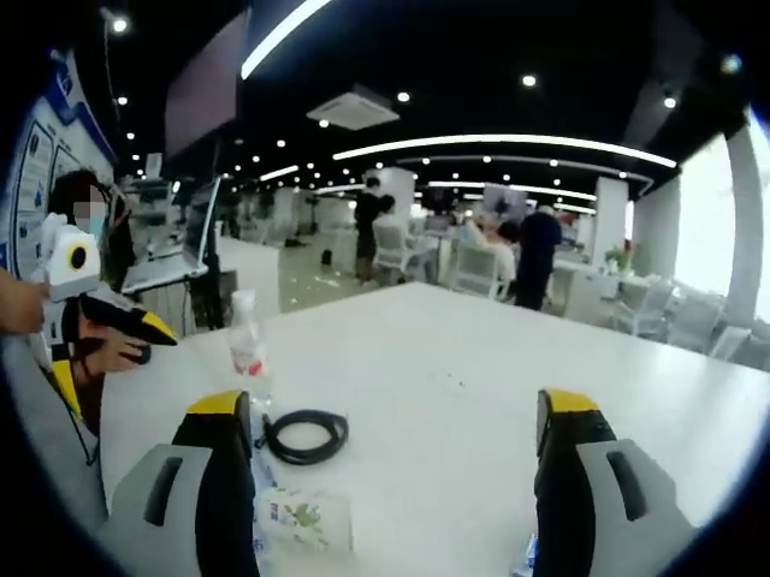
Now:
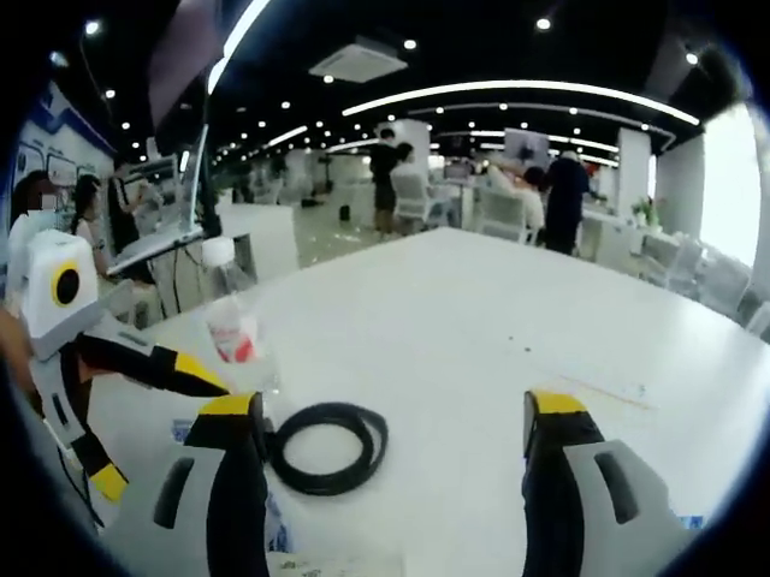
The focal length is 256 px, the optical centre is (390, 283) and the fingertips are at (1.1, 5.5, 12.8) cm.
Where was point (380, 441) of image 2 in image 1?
[342, 435]
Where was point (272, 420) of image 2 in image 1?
[269, 416]
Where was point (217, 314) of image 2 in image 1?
[238, 340]
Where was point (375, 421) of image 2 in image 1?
[341, 423]
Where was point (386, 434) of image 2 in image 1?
[347, 430]
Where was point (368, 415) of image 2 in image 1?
[338, 419]
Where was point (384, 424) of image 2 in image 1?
[346, 424]
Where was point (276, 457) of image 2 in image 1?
[271, 438]
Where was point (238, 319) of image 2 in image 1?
[253, 346]
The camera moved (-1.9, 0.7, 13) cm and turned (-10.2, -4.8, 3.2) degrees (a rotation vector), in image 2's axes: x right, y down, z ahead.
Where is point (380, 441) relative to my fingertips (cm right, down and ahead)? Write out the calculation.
Same point in image 1: (342, 435)
Lens distortion: too large to triangulate
Estimated depth ≈ 20.1 cm
Right of the camera ≈ -1.0 cm
Down from the camera ≈ 14.4 cm
Offset = (right, down, depth) − fingertips = (-1.0, 14.4, 20.1) − (1.1, 5.5, 12.8) = (-2.1, 8.9, 7.3) cm
Would closing now pinch that exact spot? no
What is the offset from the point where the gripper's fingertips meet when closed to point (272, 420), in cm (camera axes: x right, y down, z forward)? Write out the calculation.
Same point in image 1: (269, 416)
Lens distortion: too large to triangulate
Estimated depth ≈ 21.4 cm
Right of the camera ≈ -12.1 cm
Down from the camera ≈ 14.0 cm
Offset = (right, down, depth) − fingertips = (-12.1, 14.0, 21.4) − (1.1, 5.5, 12.8) = (-13.2, 8.5, 8.6) cm
Would closing now pinch that exact spot? no
